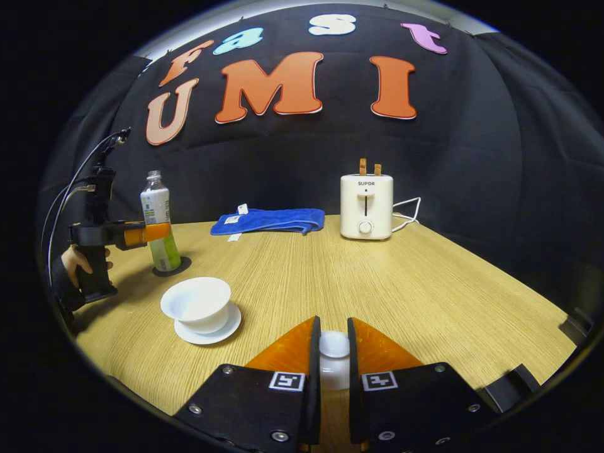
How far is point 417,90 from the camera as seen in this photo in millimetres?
470

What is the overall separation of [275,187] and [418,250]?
0.535 meters

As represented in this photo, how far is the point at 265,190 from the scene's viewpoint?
2.404ft

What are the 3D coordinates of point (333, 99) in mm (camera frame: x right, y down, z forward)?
(89, -494, 553)

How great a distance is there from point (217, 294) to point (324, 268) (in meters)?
0.202

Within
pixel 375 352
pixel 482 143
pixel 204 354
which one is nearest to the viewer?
pixel 375 352

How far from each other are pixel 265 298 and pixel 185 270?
0.219 m

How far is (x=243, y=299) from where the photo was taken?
0.869 ft

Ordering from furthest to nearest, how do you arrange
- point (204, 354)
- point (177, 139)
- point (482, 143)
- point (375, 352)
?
1. point (177, 139)
2. point (482, 143)
3. point (204, 354)
4. point (375, 352)

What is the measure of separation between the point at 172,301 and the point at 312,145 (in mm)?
640

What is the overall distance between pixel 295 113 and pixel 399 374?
746 millimetres

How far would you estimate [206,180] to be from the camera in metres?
0.732

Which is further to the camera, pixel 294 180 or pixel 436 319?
pixel 294 180

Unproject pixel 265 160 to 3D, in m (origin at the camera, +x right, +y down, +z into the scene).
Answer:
(-0.137, -0.266, 0.683)

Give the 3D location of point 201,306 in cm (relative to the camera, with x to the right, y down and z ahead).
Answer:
(-12.1, 10.2, 19.6)

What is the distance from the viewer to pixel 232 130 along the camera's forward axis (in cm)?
63.8

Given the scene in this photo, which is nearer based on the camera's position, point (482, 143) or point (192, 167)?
point (482, 143)

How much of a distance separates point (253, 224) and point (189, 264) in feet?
0.898

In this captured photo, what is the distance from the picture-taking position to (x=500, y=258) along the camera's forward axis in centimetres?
45.1

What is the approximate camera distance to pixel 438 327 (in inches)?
6.34

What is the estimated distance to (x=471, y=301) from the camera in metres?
0.185

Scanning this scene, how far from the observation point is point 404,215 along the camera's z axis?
0.695 meters

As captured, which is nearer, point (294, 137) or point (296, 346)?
point (296, 346)
